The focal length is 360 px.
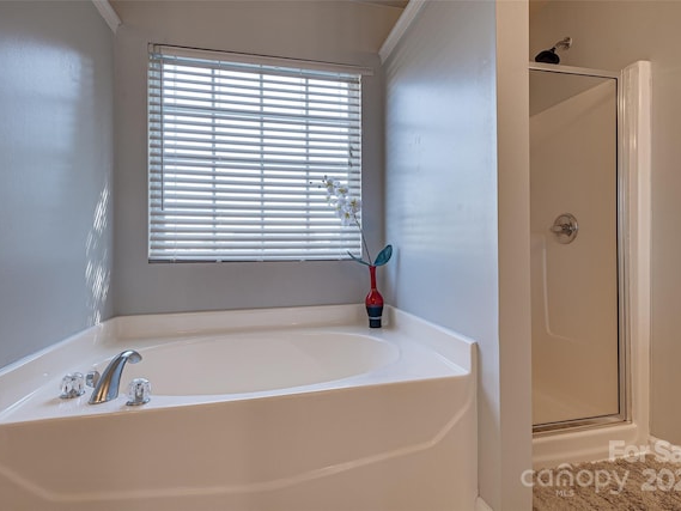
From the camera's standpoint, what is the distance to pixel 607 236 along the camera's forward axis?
1.89m

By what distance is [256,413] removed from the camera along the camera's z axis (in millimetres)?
1094

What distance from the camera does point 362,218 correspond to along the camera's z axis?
2.23 m

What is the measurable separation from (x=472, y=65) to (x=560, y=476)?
176 centimetres

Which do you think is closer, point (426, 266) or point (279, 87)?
point (426, 266)

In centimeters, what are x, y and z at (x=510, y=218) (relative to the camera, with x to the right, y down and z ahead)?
(57, -13, 119)

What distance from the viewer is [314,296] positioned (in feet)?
7.08

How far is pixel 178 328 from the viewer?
1.97m

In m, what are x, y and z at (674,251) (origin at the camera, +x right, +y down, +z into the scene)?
(1.56, -0.02, 1.64)

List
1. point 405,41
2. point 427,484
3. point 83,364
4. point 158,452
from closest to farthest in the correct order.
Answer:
point 158,452 → point 427,484 → point 83,364 → point 405,41

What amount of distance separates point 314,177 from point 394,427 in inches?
57.2

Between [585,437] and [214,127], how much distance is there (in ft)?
8.07

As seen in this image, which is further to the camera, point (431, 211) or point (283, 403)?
point (431, 211)

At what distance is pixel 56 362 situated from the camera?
1342 mm

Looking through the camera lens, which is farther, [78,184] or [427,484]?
[78,184]

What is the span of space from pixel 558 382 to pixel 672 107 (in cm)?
155

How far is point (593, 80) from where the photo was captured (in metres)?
1.88

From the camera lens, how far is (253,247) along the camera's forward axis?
2078 mm

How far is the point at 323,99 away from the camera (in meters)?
2.16

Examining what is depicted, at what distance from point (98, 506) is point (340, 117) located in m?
2.05

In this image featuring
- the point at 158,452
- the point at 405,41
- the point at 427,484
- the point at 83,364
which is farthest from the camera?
the point at 405,41

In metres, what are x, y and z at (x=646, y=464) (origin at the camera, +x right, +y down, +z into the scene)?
(1.41, 0.96, 1.61)

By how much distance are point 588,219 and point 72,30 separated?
105 inches
